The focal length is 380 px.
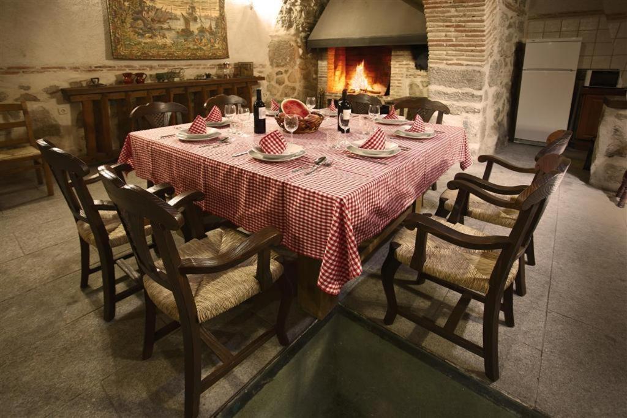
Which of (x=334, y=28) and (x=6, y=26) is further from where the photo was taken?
(x=334, y=28)

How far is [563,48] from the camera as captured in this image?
16.3ft

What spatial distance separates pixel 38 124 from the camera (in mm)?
3914

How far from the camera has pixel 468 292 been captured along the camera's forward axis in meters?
1.59

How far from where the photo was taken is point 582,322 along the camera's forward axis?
73.1 inches

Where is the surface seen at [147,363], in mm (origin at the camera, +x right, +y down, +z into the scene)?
(-700, 655, 1597)

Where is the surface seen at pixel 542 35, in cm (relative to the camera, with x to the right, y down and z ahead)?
(339, -257, 560)

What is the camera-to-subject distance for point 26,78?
3.75 meters

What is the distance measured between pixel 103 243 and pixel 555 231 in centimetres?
293

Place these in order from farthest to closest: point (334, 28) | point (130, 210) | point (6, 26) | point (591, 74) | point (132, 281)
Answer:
point (334, 28), point (591, 74), point (6, 26), point (132, 281), point (130, 210)

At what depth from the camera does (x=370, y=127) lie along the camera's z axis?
225 centimetres

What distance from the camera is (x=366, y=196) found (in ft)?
4.86

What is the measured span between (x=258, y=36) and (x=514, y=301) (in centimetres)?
521

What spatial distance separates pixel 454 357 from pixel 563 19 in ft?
19.2

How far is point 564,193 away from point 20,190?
16.7 ft

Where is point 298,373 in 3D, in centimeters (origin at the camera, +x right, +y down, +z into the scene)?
(-7, 72, 165)

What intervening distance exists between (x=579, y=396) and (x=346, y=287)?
43.1 inches

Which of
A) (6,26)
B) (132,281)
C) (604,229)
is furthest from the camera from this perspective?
(6,26)

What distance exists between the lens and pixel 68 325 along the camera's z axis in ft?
5.96

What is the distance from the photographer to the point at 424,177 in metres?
2.01

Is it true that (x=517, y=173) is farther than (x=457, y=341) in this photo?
Yes

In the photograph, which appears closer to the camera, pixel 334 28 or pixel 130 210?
pixel 130 210

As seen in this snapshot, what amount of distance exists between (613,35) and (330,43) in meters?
3.89
